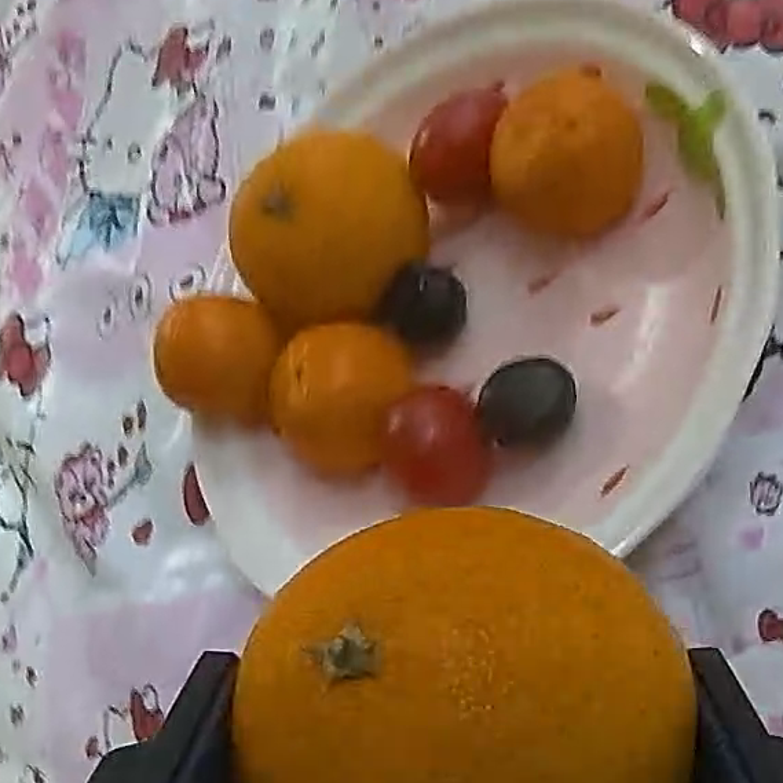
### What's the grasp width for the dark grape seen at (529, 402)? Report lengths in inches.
Somewhere near 1.0 inches.

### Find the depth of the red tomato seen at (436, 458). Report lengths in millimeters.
It's about 221 millimeters away.

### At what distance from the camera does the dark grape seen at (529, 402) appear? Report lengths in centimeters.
Its depth is about 21.5 centimeters.

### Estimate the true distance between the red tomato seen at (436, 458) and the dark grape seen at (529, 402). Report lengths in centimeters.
Around 2.8 centimeters, point to point.

